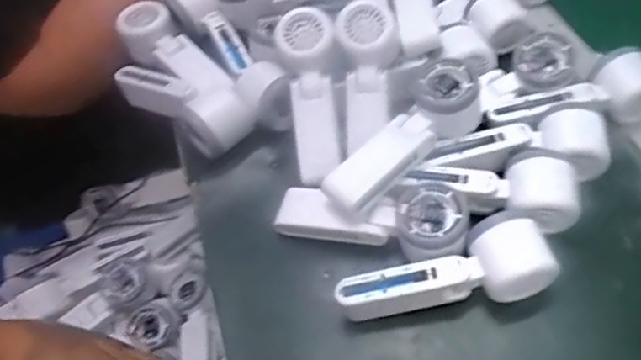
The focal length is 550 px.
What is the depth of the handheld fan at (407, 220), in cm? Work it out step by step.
Endpoints: (273, 223), (469, 222)
True size ≈ 16.6 cm
Size in the image = √((469 - 273)² + (223 - 222)²) = 196 px
Depth = focal length · true size / size in the image = 550 · 16.6 / 196 = 46.6 cm
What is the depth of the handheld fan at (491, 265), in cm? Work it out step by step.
Endpoints: (348, 319), (544, 237)
True size ≈ 16.7 cm
Size in the image = √((544 - 348)² + (319 - 237)²) = 212 px
Depth = focal length · true size / size in the image = 550 · 16.7 / 212 = 43.3 cm
